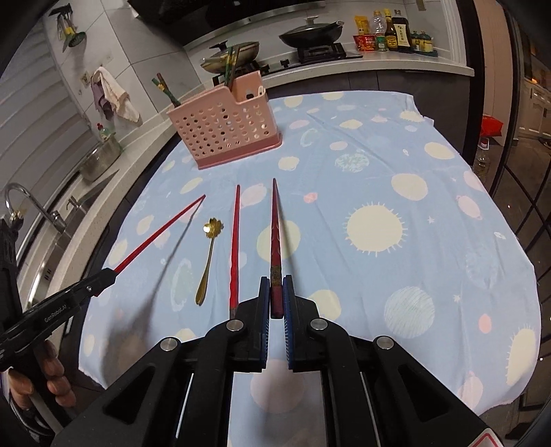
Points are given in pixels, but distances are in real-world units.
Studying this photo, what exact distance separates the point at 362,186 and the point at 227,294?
20.5 cm

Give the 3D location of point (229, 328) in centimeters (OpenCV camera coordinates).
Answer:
(-1.7, 3.6, 7.2)

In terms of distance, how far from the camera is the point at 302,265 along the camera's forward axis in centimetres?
20.9

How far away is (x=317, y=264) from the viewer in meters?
0.205

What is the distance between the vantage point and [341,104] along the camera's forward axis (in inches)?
17.06

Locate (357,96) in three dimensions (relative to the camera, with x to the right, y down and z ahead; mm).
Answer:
(209, -348, 440)

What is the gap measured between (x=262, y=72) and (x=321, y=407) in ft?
3.463

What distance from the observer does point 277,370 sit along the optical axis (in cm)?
15.1

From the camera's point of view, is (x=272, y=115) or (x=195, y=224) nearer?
(x=195, y=224)

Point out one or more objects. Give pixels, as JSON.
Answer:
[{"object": "darker maroon chopstick", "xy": [276, 241]}]

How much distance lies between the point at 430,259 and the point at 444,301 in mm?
45

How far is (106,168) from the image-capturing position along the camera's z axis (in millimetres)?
697

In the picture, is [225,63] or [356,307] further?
[225,63]

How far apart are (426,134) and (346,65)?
1.743ft

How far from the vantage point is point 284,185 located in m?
0.294

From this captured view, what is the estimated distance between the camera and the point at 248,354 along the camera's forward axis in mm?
64

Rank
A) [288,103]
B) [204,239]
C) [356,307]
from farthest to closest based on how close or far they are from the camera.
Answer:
[288,103], [204,239], [356,307]

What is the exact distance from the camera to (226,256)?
246 mm
